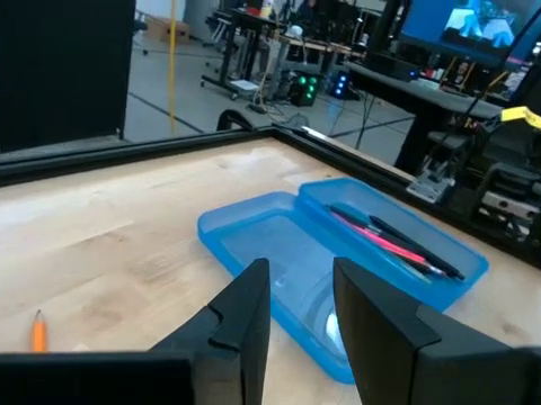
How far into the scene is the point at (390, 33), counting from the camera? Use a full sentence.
The point at (390, 33) has a depth from the camera of 1.105 m.
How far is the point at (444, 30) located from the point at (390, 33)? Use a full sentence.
The straight-line distance between the point at (444, 30) and the point at (390, 33) is 0.150 m.
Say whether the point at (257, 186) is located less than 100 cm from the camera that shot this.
yes
